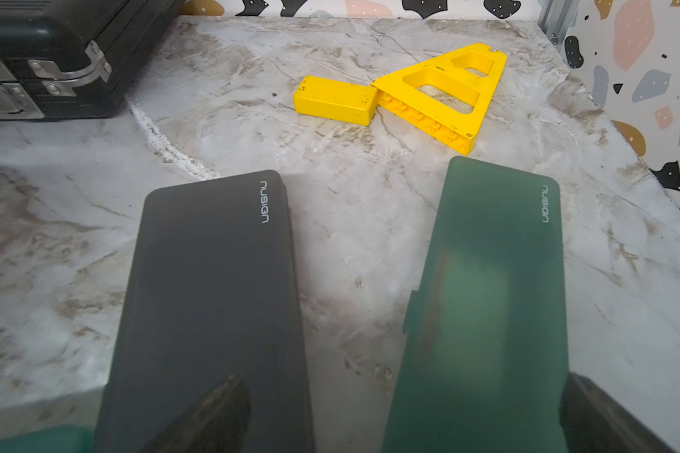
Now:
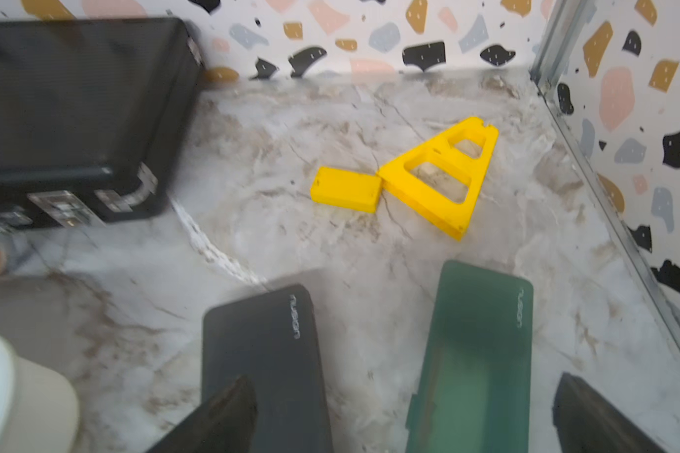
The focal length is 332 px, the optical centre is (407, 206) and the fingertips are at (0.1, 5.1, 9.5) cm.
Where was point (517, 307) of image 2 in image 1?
[541, 203]
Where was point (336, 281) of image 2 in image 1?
[319, 187]
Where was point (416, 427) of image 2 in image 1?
[417, 330]
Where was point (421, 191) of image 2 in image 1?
[423, 101]
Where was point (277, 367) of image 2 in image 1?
[236, 254]
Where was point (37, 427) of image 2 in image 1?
out of view
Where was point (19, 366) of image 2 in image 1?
out of view
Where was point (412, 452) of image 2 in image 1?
[411, 361]
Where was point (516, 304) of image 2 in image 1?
[540, 200]
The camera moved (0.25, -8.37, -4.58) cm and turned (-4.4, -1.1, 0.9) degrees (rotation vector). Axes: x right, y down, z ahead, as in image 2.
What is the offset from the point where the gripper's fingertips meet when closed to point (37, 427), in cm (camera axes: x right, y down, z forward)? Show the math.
Match in image 1: out of view, so can't triangulate
Depth: about 17.0 cm
Right of the camera: about -19.0 cm
Down from the camera: about 10.6 cm
Offset = (right, down, depth) - fingertips = (-19.0, 10.6, 17.0) - (0.1, 5.1, 9.5) = (-19.1, 5.5, 7.5) cm
Between the fingers? no
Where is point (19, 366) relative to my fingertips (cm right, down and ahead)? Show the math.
Match in image 1: out of view, so can't triangulate
Depth: about 16.6 cm
Right of the camera: about -19.4 cm
Down from the camera: about 7.5 cm
Offset = (right, down, depth) - fingertips = (-19.4, 7.5, 16.6) - (0.1, 5.1, 9.5) = (-19.5, 2.4, 7.1) cm
Between the fingers? no
